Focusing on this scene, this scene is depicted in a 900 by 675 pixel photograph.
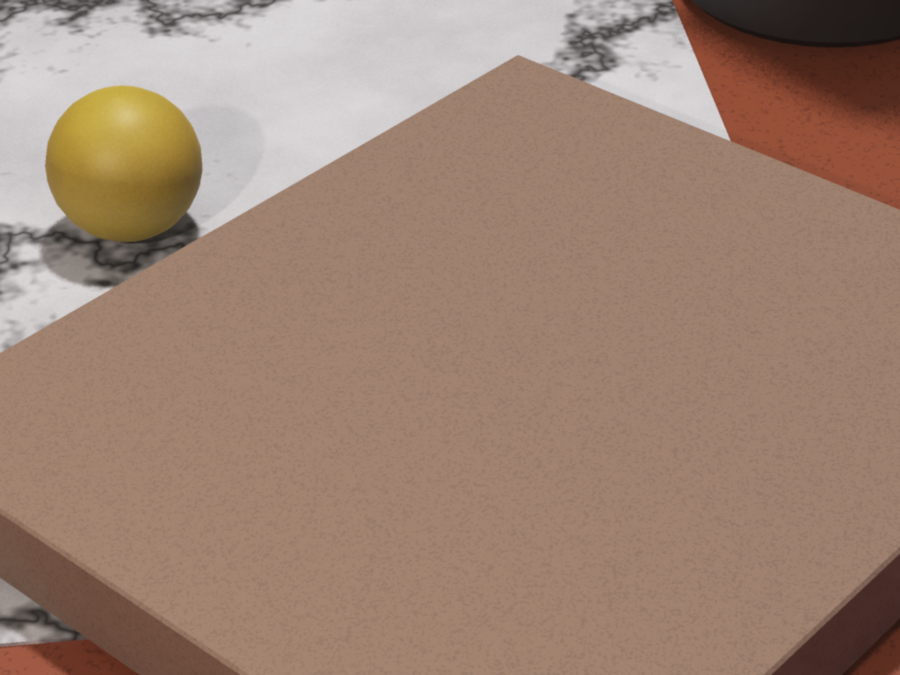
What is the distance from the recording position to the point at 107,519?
0.49 meters

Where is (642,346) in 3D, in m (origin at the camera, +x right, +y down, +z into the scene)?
(0.048, 0.002, 0.543)

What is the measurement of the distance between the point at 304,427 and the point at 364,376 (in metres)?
0.02

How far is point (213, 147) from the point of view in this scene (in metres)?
0.67

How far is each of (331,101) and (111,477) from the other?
222mm

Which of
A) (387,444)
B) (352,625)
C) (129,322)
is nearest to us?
(352,625)

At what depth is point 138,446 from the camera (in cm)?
51.5

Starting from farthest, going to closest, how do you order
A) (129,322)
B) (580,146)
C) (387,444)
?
(580,146) → (129,322) → (387,444)

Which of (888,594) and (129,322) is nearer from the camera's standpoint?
(888,594)

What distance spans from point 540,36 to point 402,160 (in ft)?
0.42

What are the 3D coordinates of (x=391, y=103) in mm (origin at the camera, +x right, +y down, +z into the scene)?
(-19, -75, 693)

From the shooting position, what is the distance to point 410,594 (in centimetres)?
47.2

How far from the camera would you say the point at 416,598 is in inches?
18.52

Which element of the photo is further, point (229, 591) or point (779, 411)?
point (779, 411)

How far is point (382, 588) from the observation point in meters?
0.47

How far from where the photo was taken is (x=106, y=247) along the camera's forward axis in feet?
2.06

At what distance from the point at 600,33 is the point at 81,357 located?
257 mm

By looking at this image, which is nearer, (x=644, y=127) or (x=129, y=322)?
(x=129, y=322)

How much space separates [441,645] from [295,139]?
10.08 inches

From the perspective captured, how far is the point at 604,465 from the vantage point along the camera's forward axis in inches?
19.92

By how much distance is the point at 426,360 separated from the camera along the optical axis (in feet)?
1.77

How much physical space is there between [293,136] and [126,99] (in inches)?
3.18

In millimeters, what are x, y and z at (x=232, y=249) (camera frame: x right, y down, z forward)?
(-59, -24, 582)
